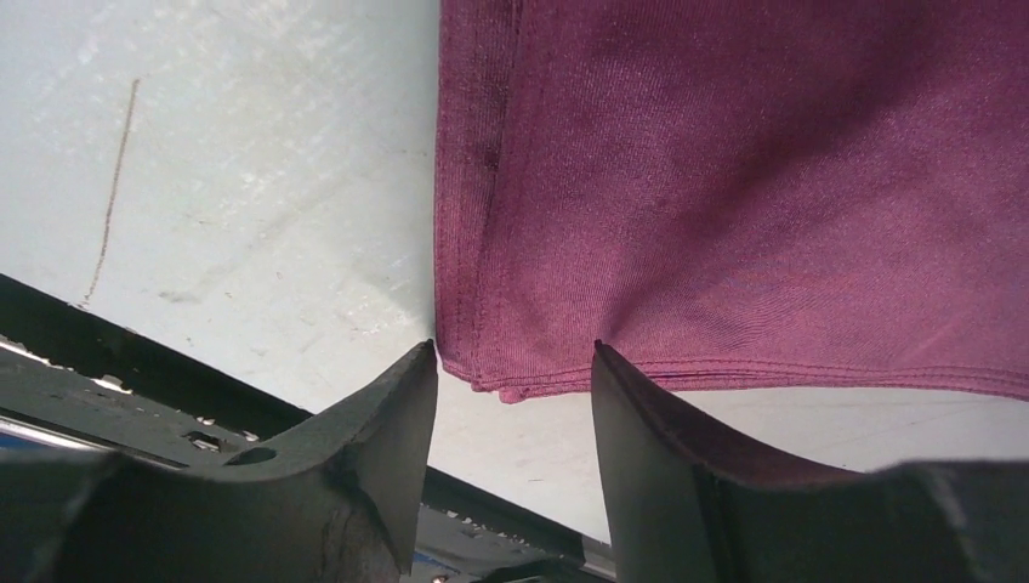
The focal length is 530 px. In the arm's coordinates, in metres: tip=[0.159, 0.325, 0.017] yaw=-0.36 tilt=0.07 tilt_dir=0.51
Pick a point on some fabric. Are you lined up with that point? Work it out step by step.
Fabric: at (734, 173)
Where the gripper would land: (512, 342)
Error right in the picture ≈ 0.050 m
Error up in the picture ≈ 0.055 m
Picture right, in the arm's axes = (cos(yaw), sin(yaw)) = (cos(-0.36), sin(-0.36)) = (0.936, -0.352)
Picture up, in the arm's axes = (-sin(yaw), cos(yaw)) = (0.352, 0.936)
Move = error right * picture right + error up * picture up = 0.050 * (0.936, -0.352) + 0.055 * (0.352, 0.936) = (0.066, 0.034) m
Goal = tip + move = (0.159, 0.325) + (0.066, 0.034) = (0.225, 0.359) m
Length of the move = sqrt(0.066^2 + 0.034^2) = 0.074 m
Lined up (within 0.02 m)? 0.074 >= 0.02, so no
